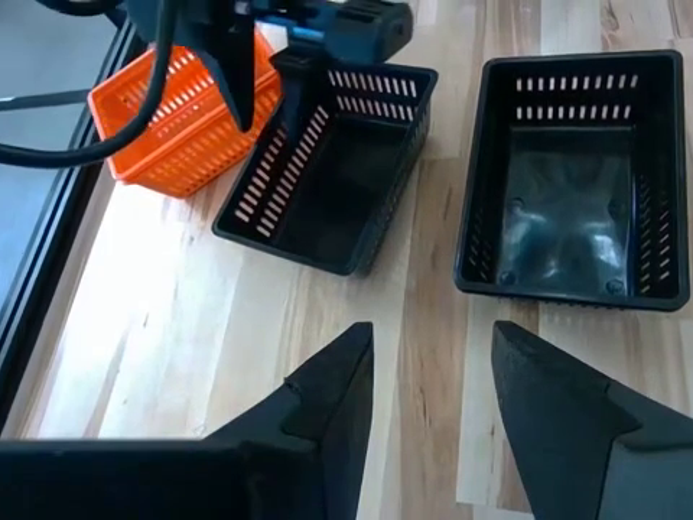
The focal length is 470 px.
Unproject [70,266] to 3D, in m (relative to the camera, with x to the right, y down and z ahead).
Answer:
(-0.246, 0.006, 0.445)

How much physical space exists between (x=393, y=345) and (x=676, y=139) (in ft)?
0.663

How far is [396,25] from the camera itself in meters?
0.248

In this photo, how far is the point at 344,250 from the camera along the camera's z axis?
1.138ft

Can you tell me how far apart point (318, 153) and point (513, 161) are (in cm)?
15.6

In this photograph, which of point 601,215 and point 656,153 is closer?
point 656,153

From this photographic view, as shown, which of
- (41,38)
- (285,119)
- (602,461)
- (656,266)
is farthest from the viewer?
(41,38)

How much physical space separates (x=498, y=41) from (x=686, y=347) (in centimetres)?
27.0

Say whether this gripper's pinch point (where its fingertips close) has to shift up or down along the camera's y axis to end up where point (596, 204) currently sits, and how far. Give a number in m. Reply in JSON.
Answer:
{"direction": "up", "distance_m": 0.056}

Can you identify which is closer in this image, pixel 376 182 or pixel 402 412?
pixel 402 412

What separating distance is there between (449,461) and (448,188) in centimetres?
18.5

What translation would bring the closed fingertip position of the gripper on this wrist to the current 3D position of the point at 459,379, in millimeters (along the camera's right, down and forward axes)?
(49, 54, 176)

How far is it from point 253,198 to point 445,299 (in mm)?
155

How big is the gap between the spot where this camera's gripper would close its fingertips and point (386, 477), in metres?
0.203

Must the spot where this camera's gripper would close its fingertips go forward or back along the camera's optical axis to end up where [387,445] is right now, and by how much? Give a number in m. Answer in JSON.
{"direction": "forward", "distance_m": 0.177}

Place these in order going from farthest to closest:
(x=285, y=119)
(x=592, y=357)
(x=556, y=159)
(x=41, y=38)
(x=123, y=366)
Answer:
1. (x=41, y=38)
2. (x=123, y=366)
3. (x=285, y=119)
4. (x=556, y=159)
5. (x=592, y=357)

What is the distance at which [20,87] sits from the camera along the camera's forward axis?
2.327 m

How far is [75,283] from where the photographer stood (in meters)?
0.434

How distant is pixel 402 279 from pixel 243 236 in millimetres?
117

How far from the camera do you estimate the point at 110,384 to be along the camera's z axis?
0.377 metres

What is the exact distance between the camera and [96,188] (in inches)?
18.66

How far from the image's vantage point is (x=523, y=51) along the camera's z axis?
358 mm

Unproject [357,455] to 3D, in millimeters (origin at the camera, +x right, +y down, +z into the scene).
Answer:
(2, 34, 80)

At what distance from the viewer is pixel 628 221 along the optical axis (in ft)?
0.910

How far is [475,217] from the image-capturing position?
0.268 meters

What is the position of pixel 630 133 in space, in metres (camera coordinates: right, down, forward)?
(0.191, -0.086, 0.296)
